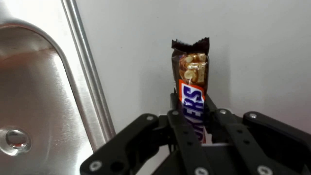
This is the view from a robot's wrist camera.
Measured from the camera, the spot at (68,50) is 19 cm away.
In this image, the depth of the spot at (242,152) is roughly 8 cm.
The spot at (87,45) sits 19 cm from the camera.
The z-distance from the camera to the spot at (89,152) is 23 cm.
Measured from the camera, the spot at (125,93) is 21 cm away.
The actual distance between the spot at (297,95) and the spot at (68,50) is close to 27 cm.
